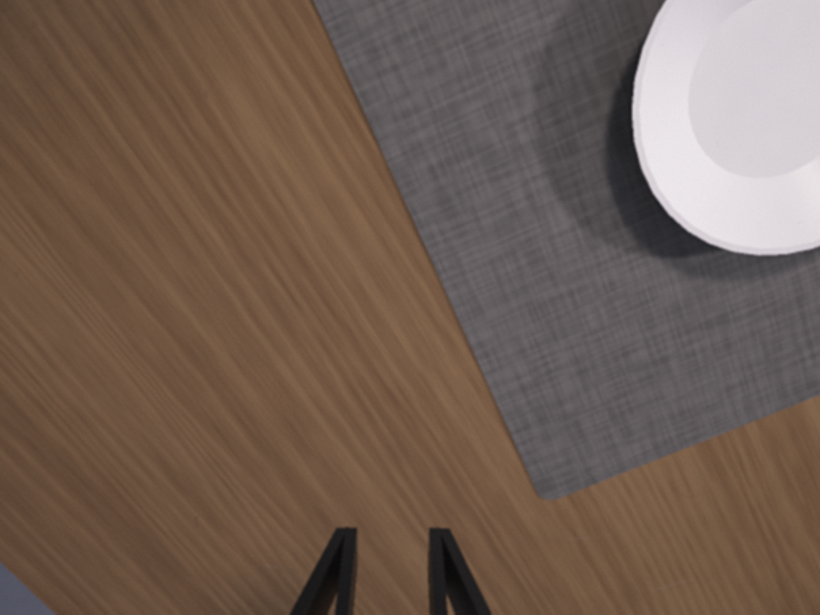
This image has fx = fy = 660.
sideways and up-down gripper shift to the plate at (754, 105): 15.7cm right, 6.4cm up
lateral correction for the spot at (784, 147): right
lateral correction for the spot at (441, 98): 1.9cm right
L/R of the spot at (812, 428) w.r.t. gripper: right
